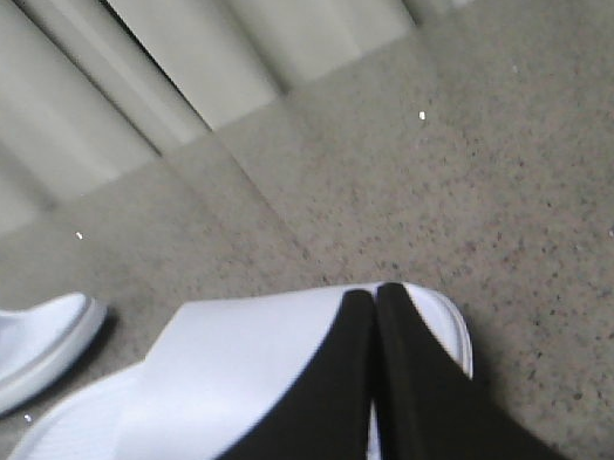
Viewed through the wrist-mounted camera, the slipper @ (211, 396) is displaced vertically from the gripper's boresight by 79 mm down.
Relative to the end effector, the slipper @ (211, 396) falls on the left.
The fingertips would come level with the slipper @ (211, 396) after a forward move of 70 mm.
